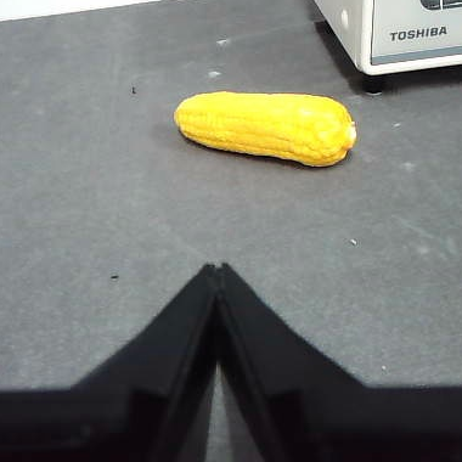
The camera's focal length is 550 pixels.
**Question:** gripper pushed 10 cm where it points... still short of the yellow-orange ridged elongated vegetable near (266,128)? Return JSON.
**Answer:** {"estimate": true}

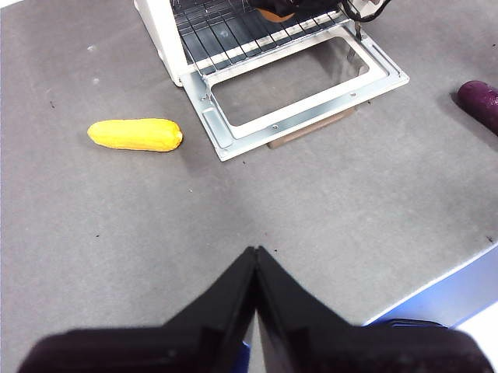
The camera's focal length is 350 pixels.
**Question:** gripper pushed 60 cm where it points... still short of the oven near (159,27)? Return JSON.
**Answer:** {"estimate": false}

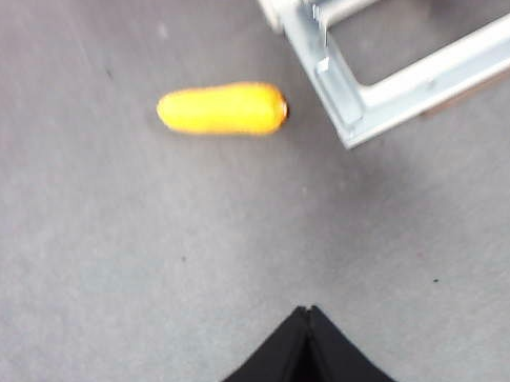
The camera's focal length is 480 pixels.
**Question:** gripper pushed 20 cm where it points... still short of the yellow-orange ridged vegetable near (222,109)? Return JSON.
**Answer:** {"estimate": true}

